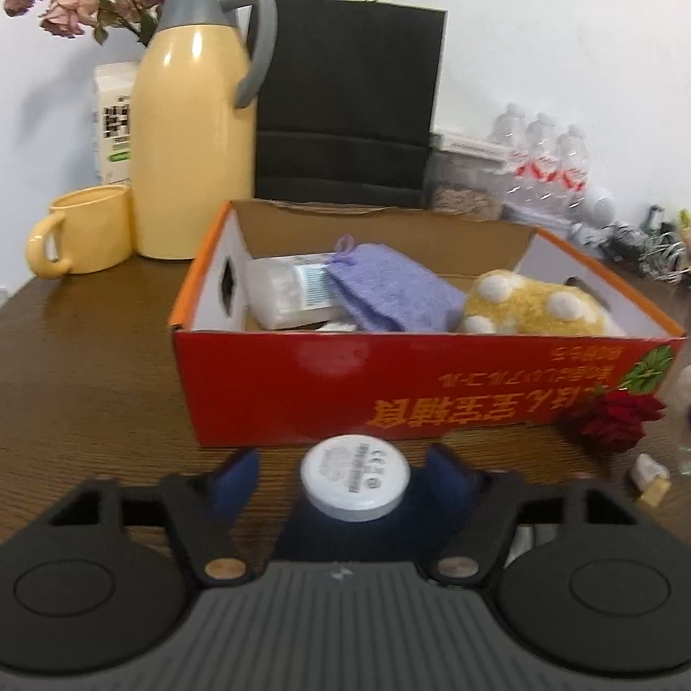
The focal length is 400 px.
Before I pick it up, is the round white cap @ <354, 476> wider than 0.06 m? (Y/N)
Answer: N
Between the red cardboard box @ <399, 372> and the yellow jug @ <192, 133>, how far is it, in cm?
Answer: about 30.6 cm
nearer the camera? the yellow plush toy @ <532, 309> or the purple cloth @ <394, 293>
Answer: the yellow plush toy
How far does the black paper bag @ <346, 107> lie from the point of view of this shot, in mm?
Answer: about 435 mm
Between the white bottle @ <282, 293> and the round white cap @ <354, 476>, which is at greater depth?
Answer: the white bottle
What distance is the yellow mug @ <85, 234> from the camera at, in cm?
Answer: about 32.5 cm
